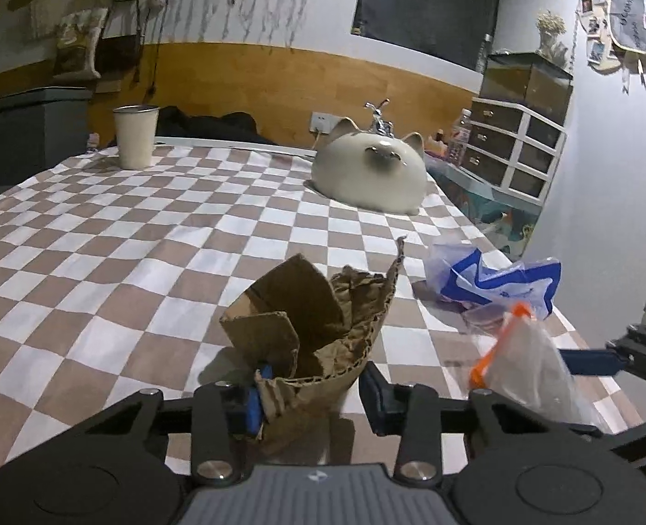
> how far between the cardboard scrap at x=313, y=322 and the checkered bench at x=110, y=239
My estimate is 24 cm.
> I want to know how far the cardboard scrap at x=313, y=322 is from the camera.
16 cm from the camera.
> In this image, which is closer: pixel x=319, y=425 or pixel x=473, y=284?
Pretty sure it's pixel x=319, y=425.
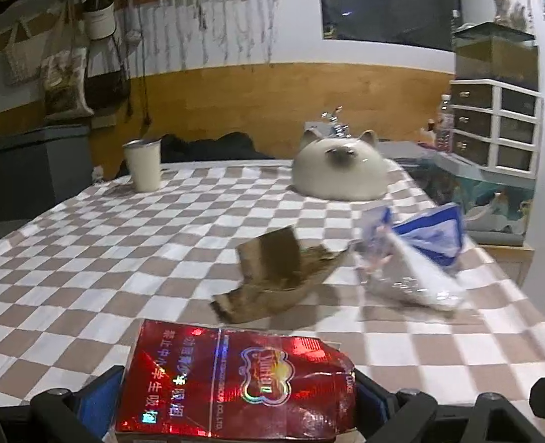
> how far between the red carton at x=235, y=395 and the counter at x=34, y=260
My estimate is 44 cm.
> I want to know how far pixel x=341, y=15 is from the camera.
147 cm from the camera.
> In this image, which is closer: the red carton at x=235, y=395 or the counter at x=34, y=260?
Pretty sure it's the red carton.
